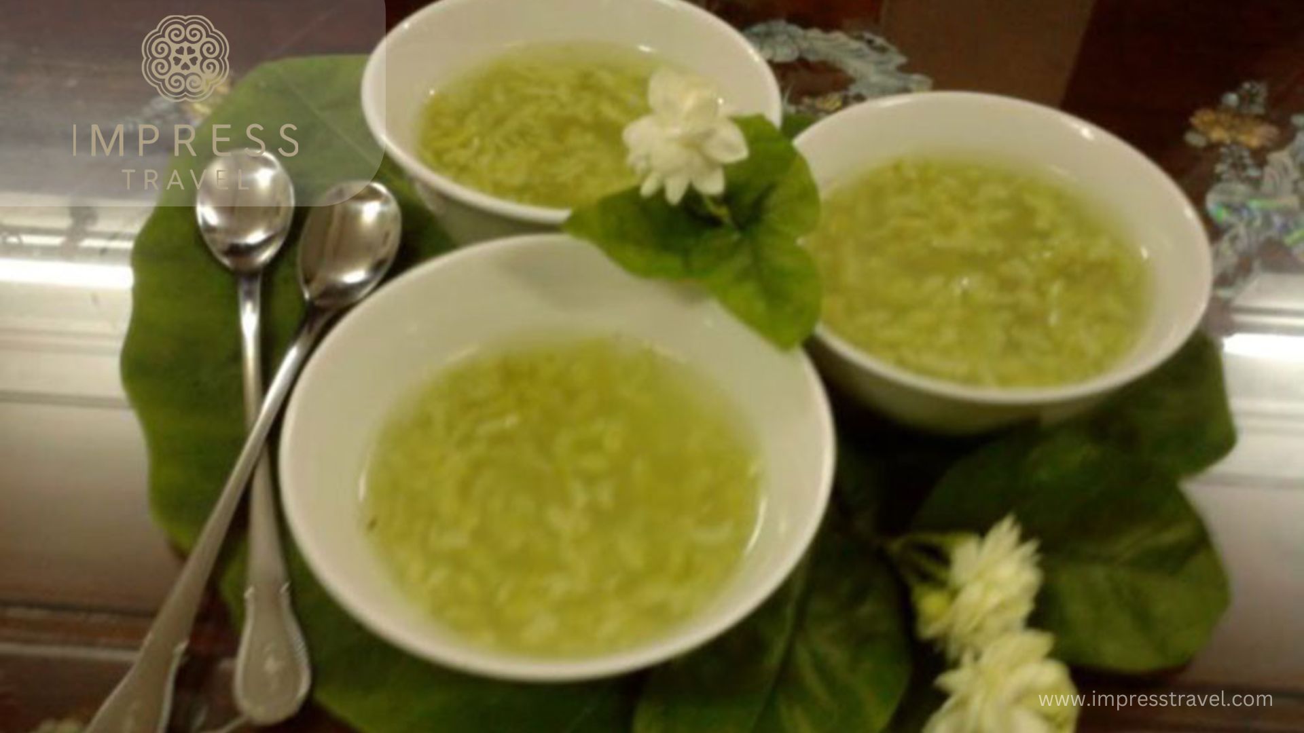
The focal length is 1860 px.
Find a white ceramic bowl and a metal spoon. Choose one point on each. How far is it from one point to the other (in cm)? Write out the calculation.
White ceramic bowl: pixel (494, 317), depth ~ 41.7 cm
Metal spoon: pixel (245, 252), depth ~ 44.9 cm
Gap across the image ~ 6.5 cm
Depth gap = 44.9 - 41.7 = 3.2 cm
Straight-line distance = sqrt(gap across the image**2 + depth gap**2) = sqrt(6.5**2 + 3.2**2) = 7.2 cm
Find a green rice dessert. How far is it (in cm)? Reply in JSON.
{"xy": [562, 495], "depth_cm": 39.3}
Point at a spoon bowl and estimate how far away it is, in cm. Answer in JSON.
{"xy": [348, 244], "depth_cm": 44.8}
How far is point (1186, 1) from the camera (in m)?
0.56
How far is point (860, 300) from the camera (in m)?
0.42
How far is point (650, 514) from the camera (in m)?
0.39
